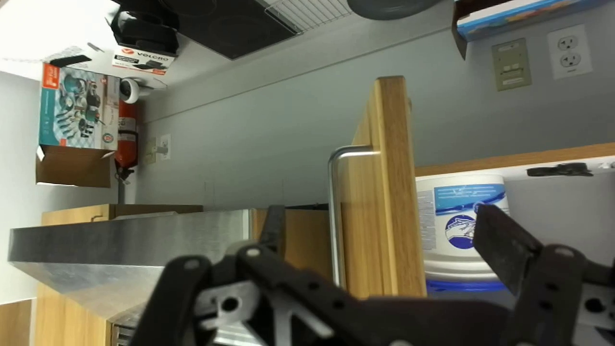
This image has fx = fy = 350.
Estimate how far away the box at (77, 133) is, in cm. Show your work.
Actual span ≈ 42.5 cm
Endpoints: (74, 185), (82, 70)
Apparent span = sqrt((82 - 74)^2 + (185 - 70)^2) = 115 px
Depth = focal length * actual span / apparent span = 350 * 42.5 / 115 = 129.3 cm
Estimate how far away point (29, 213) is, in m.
1.325
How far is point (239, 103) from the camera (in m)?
1.310
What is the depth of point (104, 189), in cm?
155.7
